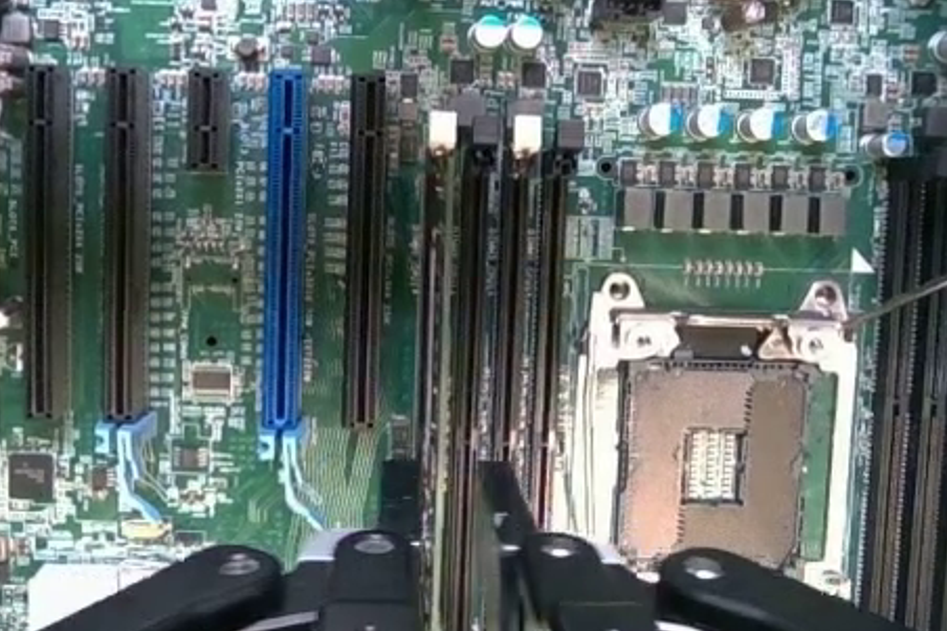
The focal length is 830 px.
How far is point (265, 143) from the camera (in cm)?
21.5
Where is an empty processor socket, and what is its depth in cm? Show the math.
Location: (719, 443)
Endpoints: (625, 459), (801, 470)
Size in pixels = √((801 - 625)² + (470 - 459)²) = 176 px
Actual size ≈ 4.9 cm
Distance = focal length · actual size / size in pixels = 830 · 4.9 / 176 = 23.1 cm
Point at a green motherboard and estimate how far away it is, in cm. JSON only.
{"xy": [200, 286], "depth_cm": 21.7}
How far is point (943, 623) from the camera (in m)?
0.23
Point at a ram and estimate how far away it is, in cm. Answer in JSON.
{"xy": [464, 623], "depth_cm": 22.1}
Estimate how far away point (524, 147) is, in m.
0.20
